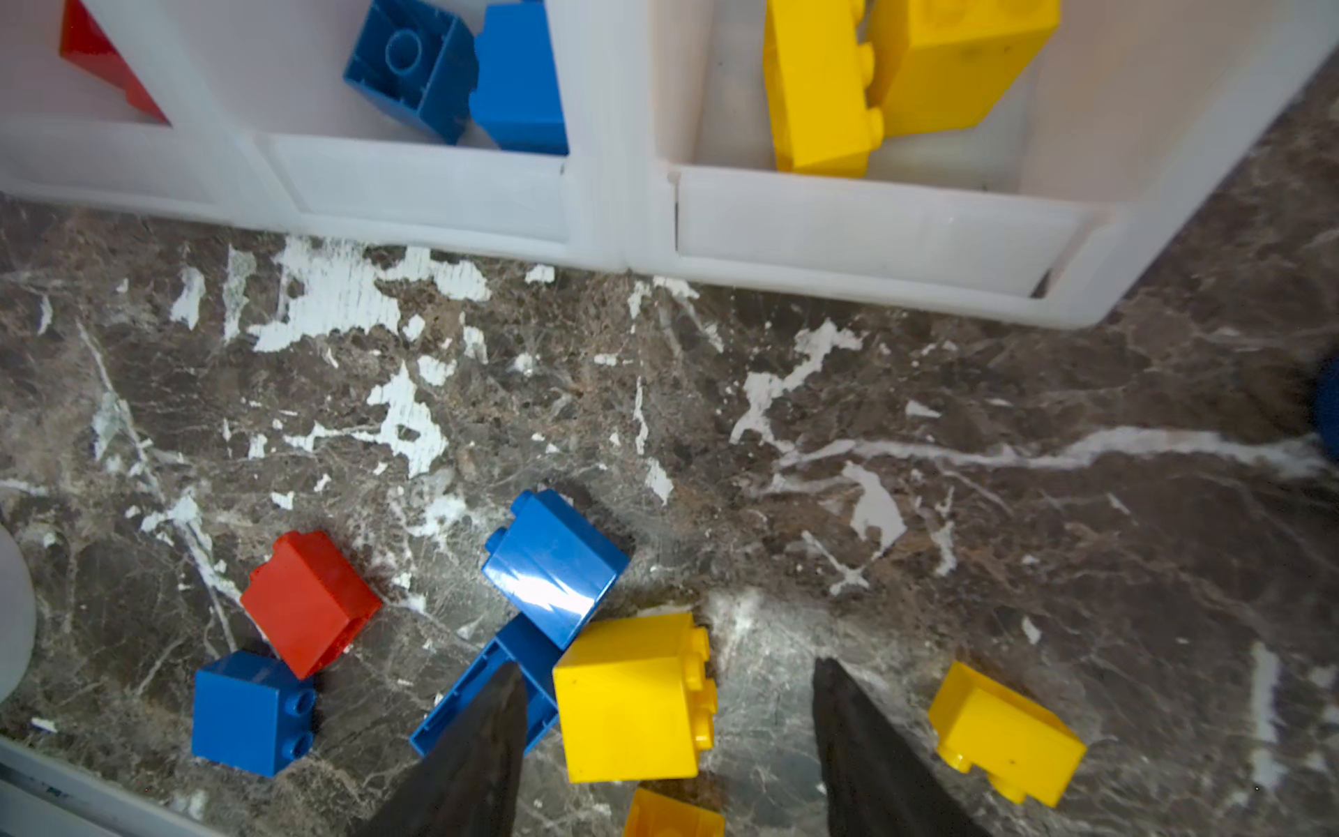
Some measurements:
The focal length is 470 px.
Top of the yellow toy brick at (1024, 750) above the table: 0.015 metres
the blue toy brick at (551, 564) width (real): 0.037 metres
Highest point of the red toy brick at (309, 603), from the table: 0.015 metres
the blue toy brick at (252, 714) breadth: 0.044 metres
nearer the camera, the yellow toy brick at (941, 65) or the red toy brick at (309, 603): the yellow toy brick
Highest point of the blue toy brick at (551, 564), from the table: 0.016 metres
